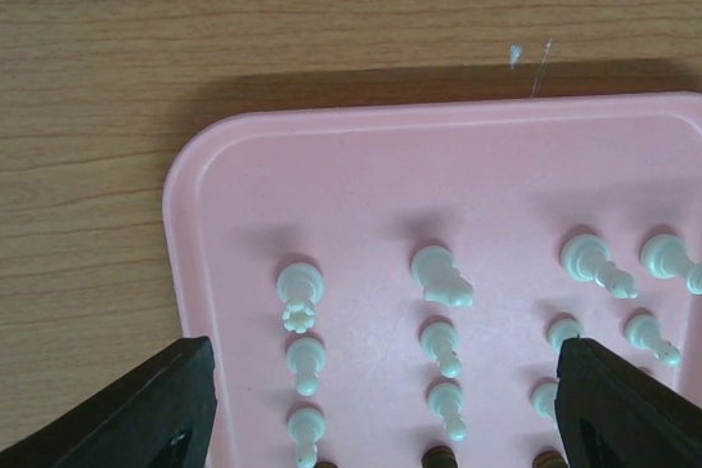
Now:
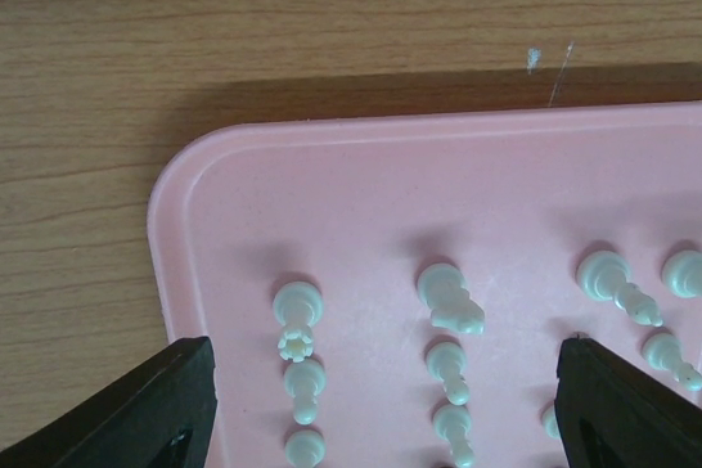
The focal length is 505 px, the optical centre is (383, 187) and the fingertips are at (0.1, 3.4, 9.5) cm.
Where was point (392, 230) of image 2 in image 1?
[388, 214]
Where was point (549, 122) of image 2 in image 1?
[532, 112]
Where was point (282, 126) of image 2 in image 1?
[286, 114]
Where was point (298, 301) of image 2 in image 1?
[300, 279]
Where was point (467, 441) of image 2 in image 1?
[460, 416]
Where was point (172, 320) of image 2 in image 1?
[184, 300]
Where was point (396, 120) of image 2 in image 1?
[390, 109]
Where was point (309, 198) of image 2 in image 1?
[310, 183]
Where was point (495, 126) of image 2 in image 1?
[481, 116]
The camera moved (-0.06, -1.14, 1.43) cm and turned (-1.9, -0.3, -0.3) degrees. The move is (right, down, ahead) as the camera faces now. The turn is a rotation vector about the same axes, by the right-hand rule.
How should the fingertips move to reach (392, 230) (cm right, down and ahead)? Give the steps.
Same point in image 1: (388, 214)
Lens distortion: small
Without the rotation = (388, 214) rotated by (1.9, 0.3, 0.3) degrees = (391, 197)
Disparity in y = 197 - 230 = -33 px
Pixels from centre = 197 - 187 = 10 px
Depth = (focal length * move down - pixels from centre * move ahead) / disparity = (505 * (-1.14) - 10 * 1.43) / (-33) = (-575.7 - 14.3) / (-33) = -590 / (-33) = 17.9 cm
Right of the camera = (x - centre x) * depth / focal length = (392 - 383) * 17.9 / 505 = 0.3 cm
Down from the camera = (y - centre y) * depth / focal length = (230 - 187) * 17.9 / 505 = 1.5 cm
Offset = (right, down, depth) - fingertips = (0.3, 1.5, 17.9) - (0.1, 3.4, 9.5) = (0.2, -1.9, 8.4) cm
Is that point where the fingertips would close? no
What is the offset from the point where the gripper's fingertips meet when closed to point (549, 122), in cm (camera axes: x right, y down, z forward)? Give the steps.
Same point in image 1: (532, 112)
Lens distortion: small
Without the rotation = (532, 112) rotated by (1.9, 0.3, 0.3) degrees = (536, 95)
Disparity in y = 95 - 122 = -27 px
Pixels from centre = 95 - 187 = -92 px
Depth = (focal length * move down - pixels from centre * move ahead) / disparity = (505 * (-1.14) - (-92) * 1.43) / (-27) = (-575.7 - (-131.56)) / (-27) = -444.14 / (-27) = 16.4 cm
Right of the camera = (x - centre x) * depth / focal length = (549 - 383) * 16.4 / 505 = 5.4 cm
Down from the camera = (y - centre y) * depth / focal length = (122 - 187) * 16.4 / 505 = -2.1 cm
Offset = (right, down, depth) - fingertips = (5.4, -2.1, 16.4) - (0.1, 3.4, 9.5) = (5.3, -5.5, 6.9) cm
Is that point where the fingertips would close? no
